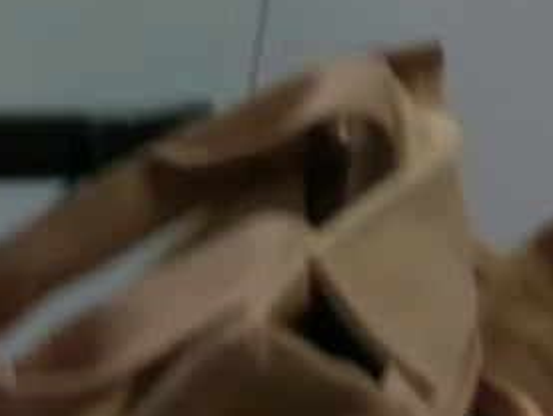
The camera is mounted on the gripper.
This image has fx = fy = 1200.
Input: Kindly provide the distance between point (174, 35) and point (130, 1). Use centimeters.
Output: 5.8
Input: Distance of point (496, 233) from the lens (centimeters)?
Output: 73.4
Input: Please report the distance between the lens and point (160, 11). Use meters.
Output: 0.923
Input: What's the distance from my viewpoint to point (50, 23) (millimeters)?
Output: 983
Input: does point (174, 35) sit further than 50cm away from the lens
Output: Yes.
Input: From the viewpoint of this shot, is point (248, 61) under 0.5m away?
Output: No.
